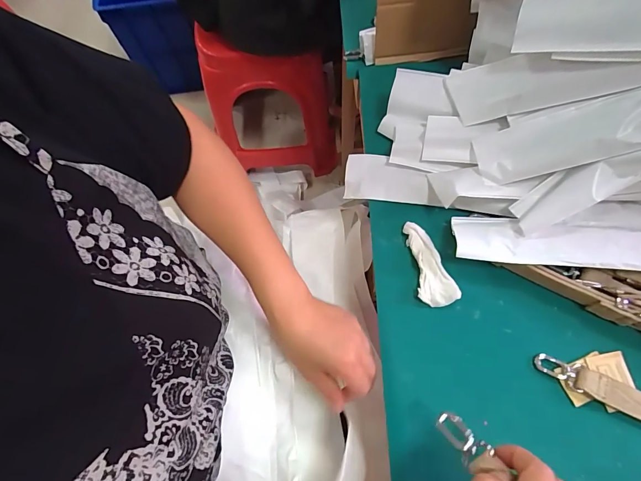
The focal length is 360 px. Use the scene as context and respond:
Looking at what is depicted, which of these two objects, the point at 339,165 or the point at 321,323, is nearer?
the point at 321,323

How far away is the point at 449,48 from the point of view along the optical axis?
0.49 m

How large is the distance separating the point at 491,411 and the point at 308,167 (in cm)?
103.4

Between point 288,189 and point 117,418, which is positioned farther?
point 288,189

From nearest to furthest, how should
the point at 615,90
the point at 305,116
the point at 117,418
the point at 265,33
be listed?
the point at 117,418, the point at 615,90, the point at 265,33, the point at 305,116

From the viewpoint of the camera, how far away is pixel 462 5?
43.2cm

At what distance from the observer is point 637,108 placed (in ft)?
1.04

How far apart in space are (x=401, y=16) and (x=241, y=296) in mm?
409

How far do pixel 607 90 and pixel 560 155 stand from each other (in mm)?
66

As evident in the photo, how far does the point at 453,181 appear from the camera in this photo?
0.38 m

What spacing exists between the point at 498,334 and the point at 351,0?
57.2 cm

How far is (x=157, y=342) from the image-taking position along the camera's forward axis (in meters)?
0.22

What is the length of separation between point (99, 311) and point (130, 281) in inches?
1.07

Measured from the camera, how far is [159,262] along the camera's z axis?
241mm

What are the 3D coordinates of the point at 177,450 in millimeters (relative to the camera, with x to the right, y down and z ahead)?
(-89, 130, 222)

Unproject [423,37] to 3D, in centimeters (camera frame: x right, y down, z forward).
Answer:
(14.1, -27.7, 48.7)

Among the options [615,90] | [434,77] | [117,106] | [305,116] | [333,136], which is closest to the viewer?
[117,106]

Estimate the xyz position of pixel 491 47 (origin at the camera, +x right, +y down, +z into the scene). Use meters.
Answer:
(0.192, -0.217, 0.400)

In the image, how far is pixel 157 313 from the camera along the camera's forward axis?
227mm

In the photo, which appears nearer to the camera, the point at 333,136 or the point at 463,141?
the point at 463,141

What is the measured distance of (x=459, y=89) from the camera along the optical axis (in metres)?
0.41

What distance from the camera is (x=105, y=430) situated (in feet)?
0.62

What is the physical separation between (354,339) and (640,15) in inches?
14.66
